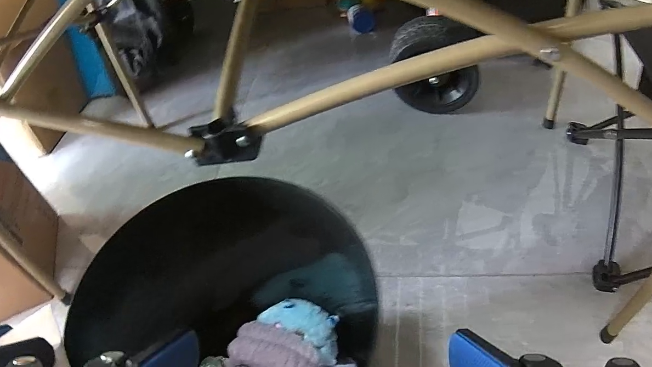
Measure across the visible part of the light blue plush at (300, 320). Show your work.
True span: about 7.9 cm
Edge pixels: (276, 304), (337, 346)
Span in pixels = sqrt((337 - 276)^2 + (346 - 304)^2) = 74 px
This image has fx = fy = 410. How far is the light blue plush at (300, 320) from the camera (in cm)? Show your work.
Depth = focal length * true span / span in pixels = 410 * 7.9 / 74 = 43.8 cm
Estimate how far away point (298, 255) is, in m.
0.38
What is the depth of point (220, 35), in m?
1.08
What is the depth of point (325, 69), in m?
0.87
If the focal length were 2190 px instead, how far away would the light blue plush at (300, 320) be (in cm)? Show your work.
Depth = focal length * true span / span in pixels = 2190 * 7.9 / 74 = 233.8 cm
